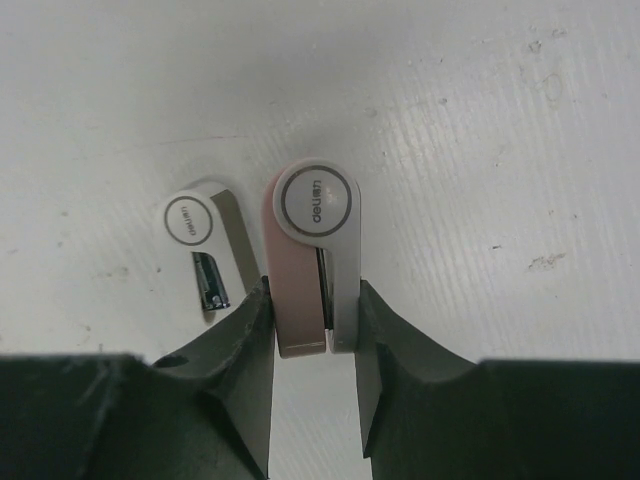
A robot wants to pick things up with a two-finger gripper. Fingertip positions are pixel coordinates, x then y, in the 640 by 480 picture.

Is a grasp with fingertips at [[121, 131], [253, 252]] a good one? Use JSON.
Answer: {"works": false, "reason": "finger_hits_object"}

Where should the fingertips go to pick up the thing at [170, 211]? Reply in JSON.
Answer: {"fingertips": [[146, 270], [283, 199]]}

